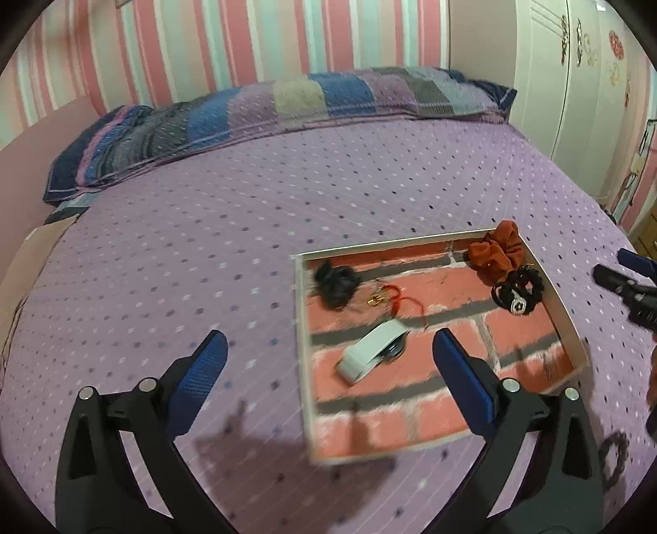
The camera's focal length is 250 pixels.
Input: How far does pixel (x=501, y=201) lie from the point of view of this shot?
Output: roughly 410 mm
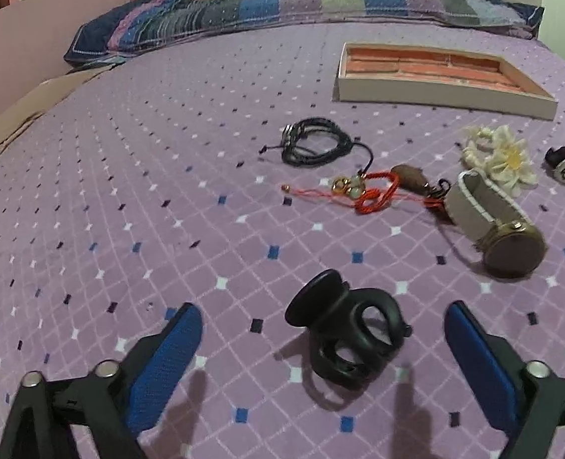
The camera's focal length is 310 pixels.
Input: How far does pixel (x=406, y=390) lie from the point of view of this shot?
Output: roughly 126 mm
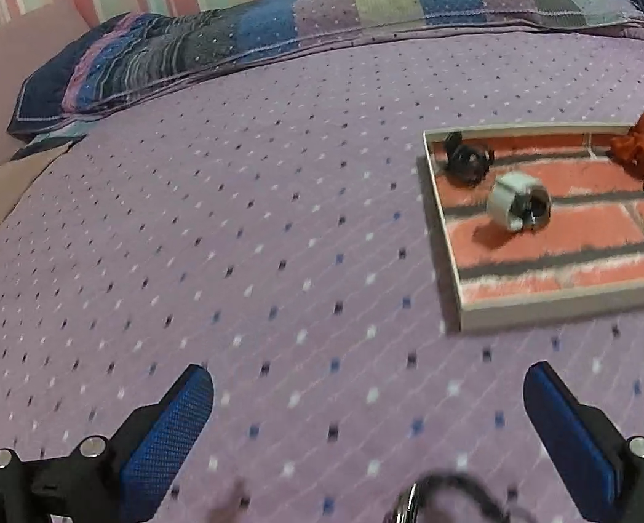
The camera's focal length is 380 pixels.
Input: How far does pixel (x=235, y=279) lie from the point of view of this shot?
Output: roughly 342 mm
